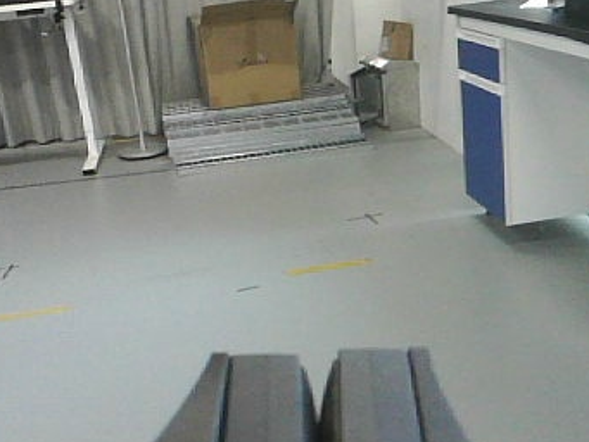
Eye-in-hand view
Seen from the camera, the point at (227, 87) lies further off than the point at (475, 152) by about 1.45 m.
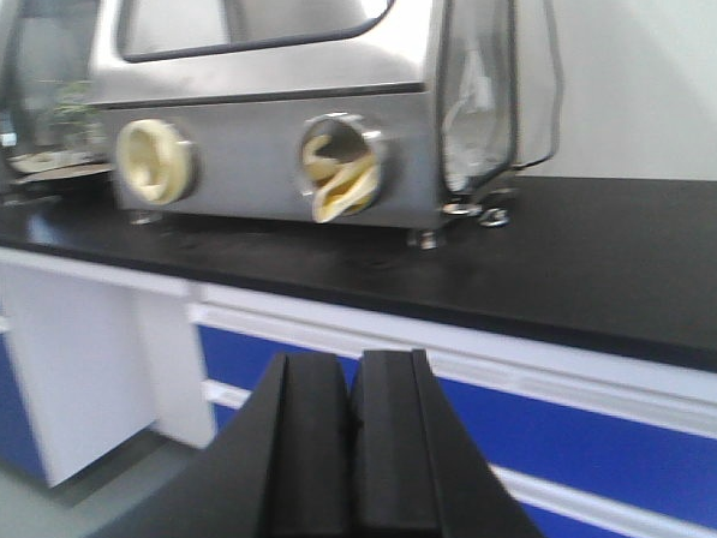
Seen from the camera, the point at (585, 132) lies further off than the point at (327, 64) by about 0.38 m.
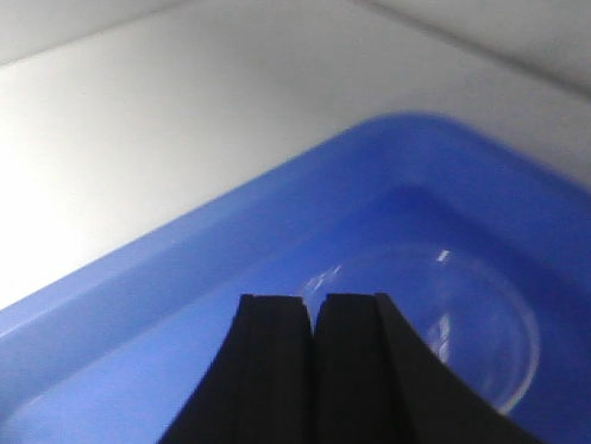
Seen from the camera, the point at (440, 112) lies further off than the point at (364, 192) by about 0.09 m.
